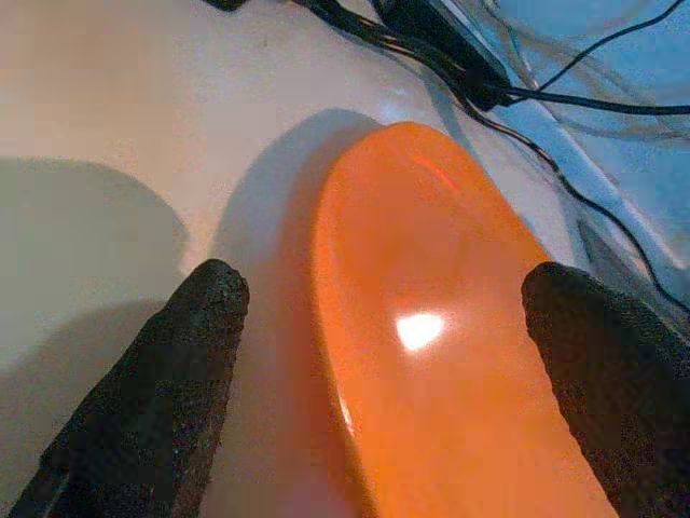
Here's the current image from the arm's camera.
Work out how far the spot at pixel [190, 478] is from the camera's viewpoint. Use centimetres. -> 6.5 centimetres
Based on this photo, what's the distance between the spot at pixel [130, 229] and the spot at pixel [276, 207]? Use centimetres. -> 4.6 centimetres
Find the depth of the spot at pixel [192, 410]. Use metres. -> 0.066 metres
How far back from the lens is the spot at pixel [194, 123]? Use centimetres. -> 13.5 centimetres
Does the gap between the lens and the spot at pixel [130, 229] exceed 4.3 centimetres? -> yes
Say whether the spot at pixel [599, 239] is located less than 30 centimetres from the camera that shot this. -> no
